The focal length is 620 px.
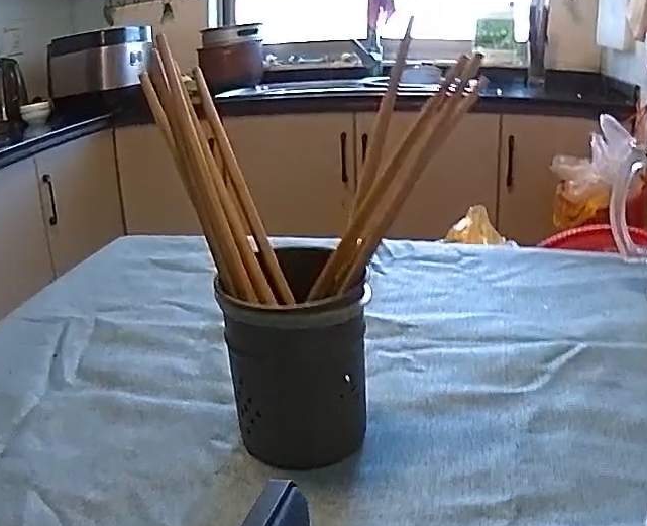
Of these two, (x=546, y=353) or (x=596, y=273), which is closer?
(x=546, y=353)

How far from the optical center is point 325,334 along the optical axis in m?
0.30

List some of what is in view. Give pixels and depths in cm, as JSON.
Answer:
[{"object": "dark grey perforated plastic cup", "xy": [297, 379], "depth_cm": 30.6}]

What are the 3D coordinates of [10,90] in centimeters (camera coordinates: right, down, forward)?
(-103.1, -56.0, 176.4)

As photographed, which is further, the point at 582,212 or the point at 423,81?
the point at 423,81

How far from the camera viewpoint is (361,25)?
2.08 metres

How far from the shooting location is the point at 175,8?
6.904 ft

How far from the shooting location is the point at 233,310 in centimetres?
30.1

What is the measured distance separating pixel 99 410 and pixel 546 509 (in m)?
0.29

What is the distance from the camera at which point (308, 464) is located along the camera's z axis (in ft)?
1.07

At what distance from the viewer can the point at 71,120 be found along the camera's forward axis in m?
1.62

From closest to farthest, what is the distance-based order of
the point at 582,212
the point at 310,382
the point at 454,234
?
the point at 310,382, the point at 454,234, the point at 582,212

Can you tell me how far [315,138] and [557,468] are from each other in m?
1.37

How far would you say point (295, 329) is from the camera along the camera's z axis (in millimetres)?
294

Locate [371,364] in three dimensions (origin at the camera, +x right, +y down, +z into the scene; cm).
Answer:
(3.3, 7.1, 42.9)

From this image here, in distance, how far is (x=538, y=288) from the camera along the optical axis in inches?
21.06

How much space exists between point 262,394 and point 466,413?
13.1cm

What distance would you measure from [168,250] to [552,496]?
511 mm
